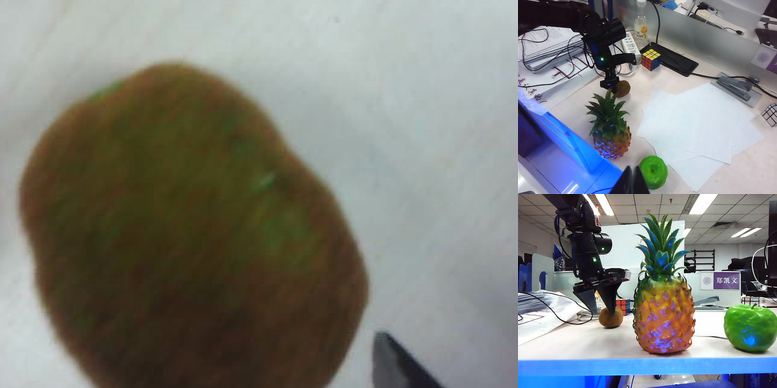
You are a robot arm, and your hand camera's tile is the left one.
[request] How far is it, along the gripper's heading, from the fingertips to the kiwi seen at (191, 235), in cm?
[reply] Close to 1.5 centimetres.
